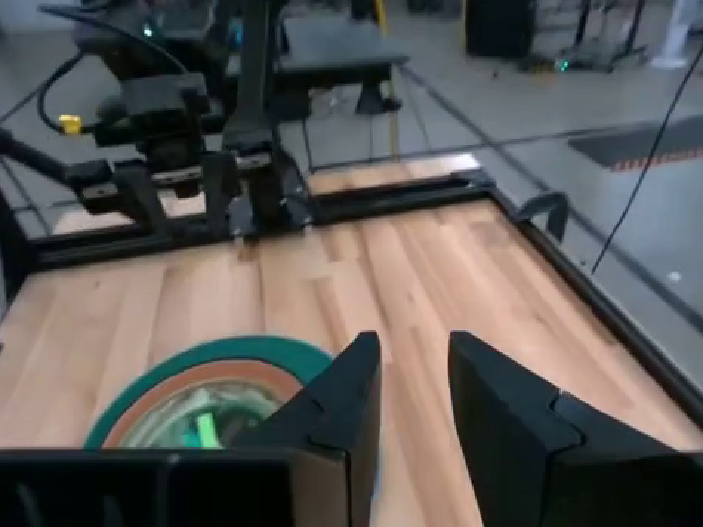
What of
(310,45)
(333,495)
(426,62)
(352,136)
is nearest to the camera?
(333,495)

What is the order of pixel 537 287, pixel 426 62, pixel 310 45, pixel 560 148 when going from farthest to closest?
pixel 426 62 → pixel 560 148 → pixel 310 45 → pixel 537 287

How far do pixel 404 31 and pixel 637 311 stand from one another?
13.481ft

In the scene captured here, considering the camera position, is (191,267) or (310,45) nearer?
(191,267)

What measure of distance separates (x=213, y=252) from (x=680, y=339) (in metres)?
1.613

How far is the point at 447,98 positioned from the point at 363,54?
2.709 metres

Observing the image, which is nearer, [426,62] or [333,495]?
[333,495]

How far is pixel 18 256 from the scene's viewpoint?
0.696 metres

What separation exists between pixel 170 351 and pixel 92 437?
0.478 ft

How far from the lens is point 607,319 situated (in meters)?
0.546

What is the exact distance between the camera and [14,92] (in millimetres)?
3551

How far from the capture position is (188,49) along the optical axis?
1.546ft

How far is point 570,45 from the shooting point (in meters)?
4.145

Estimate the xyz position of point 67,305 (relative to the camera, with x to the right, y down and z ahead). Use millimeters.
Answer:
(-375, 56, 651)

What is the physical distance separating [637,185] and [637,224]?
14.06 inches

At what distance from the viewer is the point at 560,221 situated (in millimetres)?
735

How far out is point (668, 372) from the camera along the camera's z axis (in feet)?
1.548

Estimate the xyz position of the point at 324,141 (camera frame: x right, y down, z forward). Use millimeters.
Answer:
(-164, -771, 3052)

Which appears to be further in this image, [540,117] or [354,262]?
[540,117]

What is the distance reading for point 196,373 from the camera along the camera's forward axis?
47.9 cm

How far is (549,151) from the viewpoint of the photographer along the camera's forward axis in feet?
9.095

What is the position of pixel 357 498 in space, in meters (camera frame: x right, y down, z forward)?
(0.001, 0.033, 0.066)

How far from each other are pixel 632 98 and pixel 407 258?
3.576m
